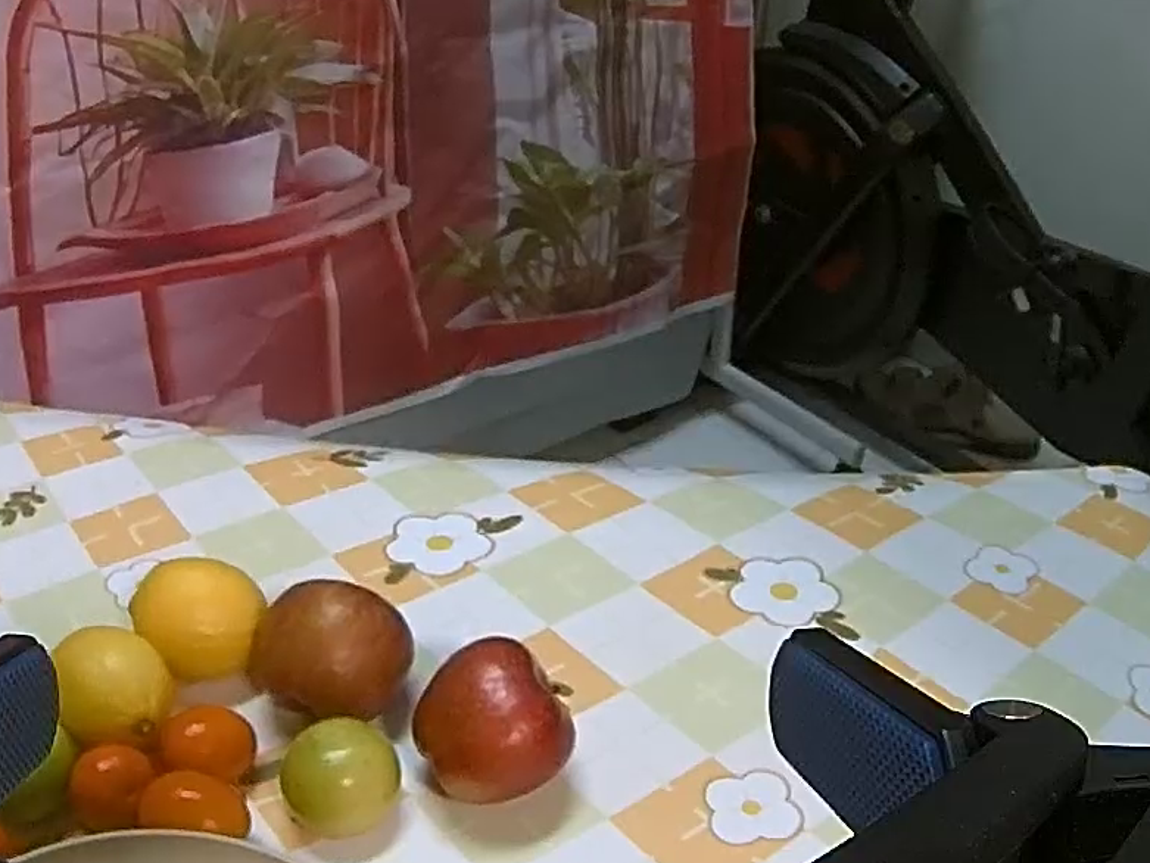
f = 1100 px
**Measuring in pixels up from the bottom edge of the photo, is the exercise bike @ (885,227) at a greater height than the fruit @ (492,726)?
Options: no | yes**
yes

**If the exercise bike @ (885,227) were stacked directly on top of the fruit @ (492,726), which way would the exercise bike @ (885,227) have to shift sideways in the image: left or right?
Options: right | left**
left

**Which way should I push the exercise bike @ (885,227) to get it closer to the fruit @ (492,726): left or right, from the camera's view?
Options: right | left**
left

